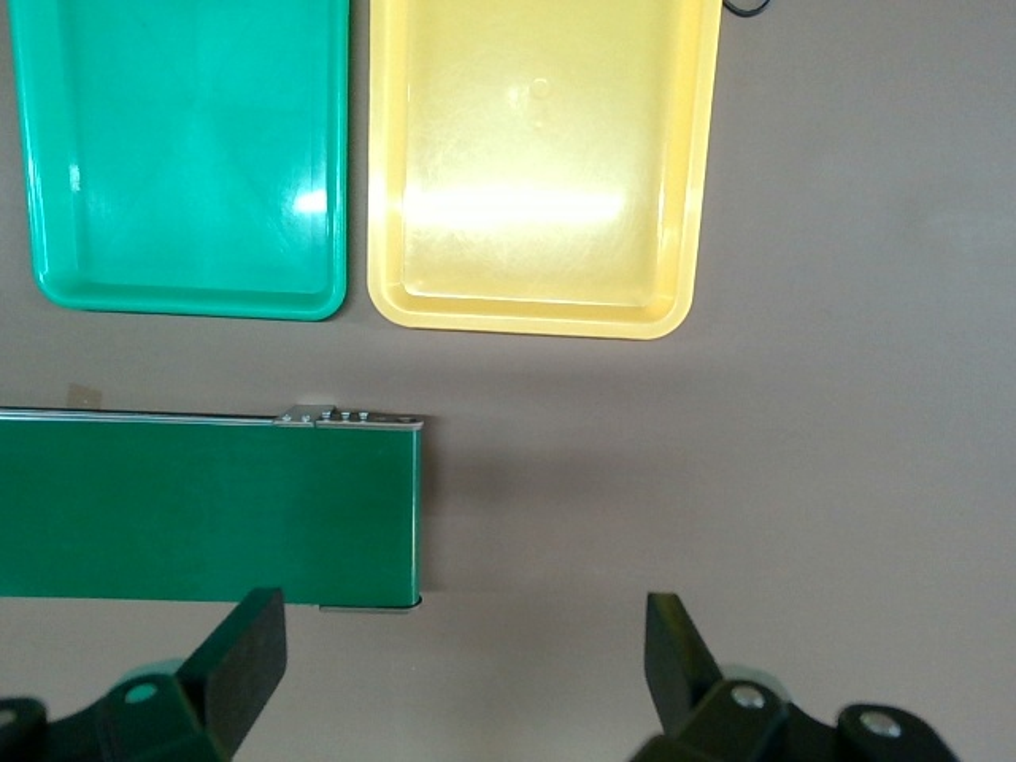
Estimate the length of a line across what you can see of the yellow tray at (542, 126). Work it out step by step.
Real size ≈ 26.4 cm
Edges: (371, 166), (704, 169)
Size in the image = sqrt((704 - 371)^2 + (169 - 166)^2) = 333 px
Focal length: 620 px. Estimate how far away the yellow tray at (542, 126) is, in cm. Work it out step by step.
Depth = focal length * real size / size in the image = 620 * 26.4 / 333 = 49.2 cm
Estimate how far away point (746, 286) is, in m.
0.528
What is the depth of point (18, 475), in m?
0.476
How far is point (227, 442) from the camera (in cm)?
47.5
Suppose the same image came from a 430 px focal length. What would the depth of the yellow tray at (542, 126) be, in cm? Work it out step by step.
Depth = focal length * real size / size in the image = 430 * 26.4 / 333 = 34.1 cm
